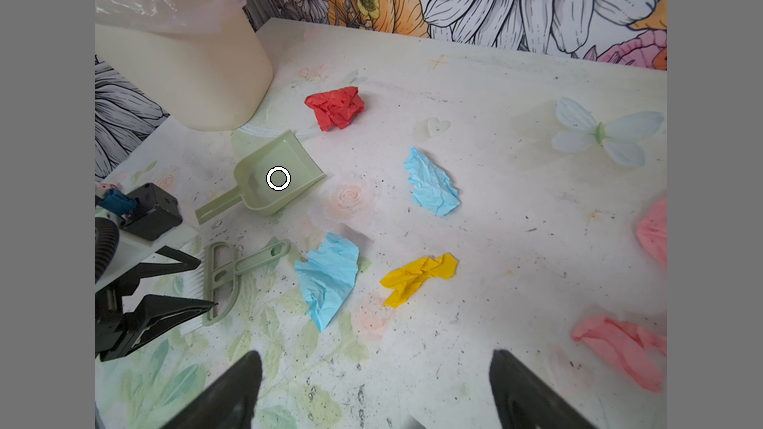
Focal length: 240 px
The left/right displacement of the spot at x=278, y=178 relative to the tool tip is 15.1 centimetres to the left.
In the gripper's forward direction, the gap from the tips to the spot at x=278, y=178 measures 31.0 centimetres.
